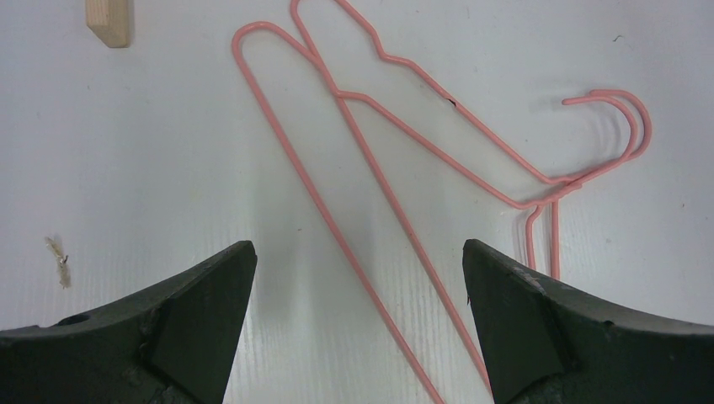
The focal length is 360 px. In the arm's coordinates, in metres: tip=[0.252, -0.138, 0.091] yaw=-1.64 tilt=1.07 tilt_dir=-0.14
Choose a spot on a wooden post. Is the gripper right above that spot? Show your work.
Wooden post: pixel (110, 27)
Where the gripper would land: (341, 256)
Offset right in the image ~ -0.139 m
Offset up in the image ~ 0.132 m
Image right, in the arm's axes = (cos(yaw), sin(yaw)) = (cos(-1.64), sin(-1.64)) = (-0.069, -0.998)
Image up, in the arm's axes = (-sin(yaw), cos(yaw)) = (0.998, -0.069)
Move = offset right * image right + offset up * image up = -0.139 * (-0.069, -0.998) + 0.132 * (0.998, -0.069) = (0.141, 0.130) m
Goal = tip + move = (0.252, -0.138) + (0.141, 0.130) = (0.393, -0.008) m
Distance to move = sqrt(0.141**2 + 0.130**2) = 0.192 m
Lined up (within 0.02 m)? 0.192 >= 0.02, so no
